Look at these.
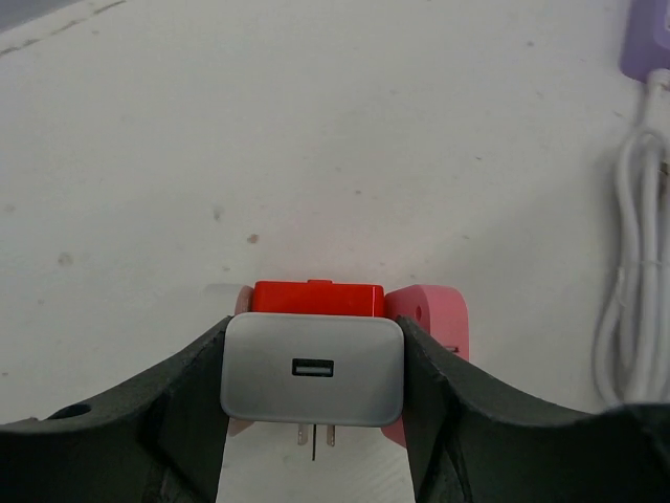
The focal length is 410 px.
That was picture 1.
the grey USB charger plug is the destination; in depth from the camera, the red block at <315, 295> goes closer
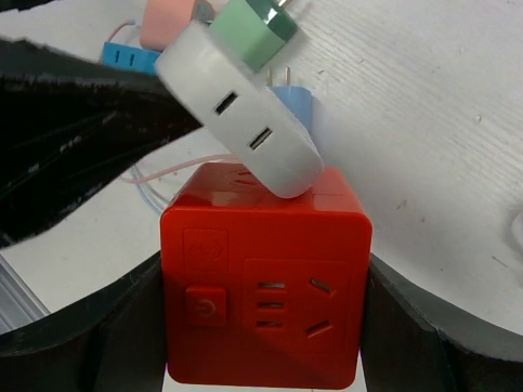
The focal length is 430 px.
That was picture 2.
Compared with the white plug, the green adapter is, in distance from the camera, farther.
